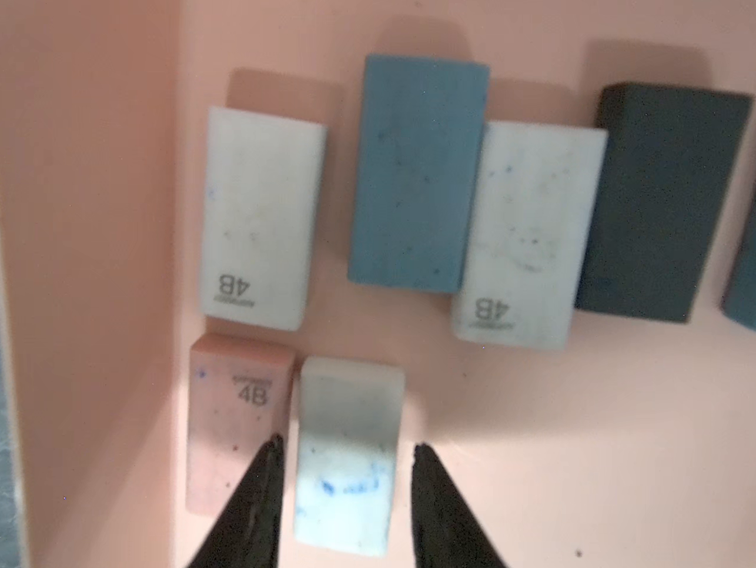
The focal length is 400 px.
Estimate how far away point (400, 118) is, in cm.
8.2
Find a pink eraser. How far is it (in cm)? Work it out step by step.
Pixel: (237, 421)
Endpoints: (187, 422), (282, 435)
Size in the image = √((282 − 187)² + (435 − 422)²) = 96 px
Actual size ≈ 2.4 cm
Distance from the camera = focal length × actual size / size in the image = 400 × 2.4 / 96 = 10.0 cm
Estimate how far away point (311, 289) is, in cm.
10.2
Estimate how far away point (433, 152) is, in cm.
8.4
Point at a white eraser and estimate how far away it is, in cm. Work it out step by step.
Pixel: (346, 471)
Endpoints: (335, 551), (354, 361)
Size in the image = √((354 − 335)² + (551 − 361)²) = 191 px
Actual size ≈ 4.7 cm
Distance from the camera = focal length × actual size / size in the image = 400 × 4.7 / 191 = 9.8 cm
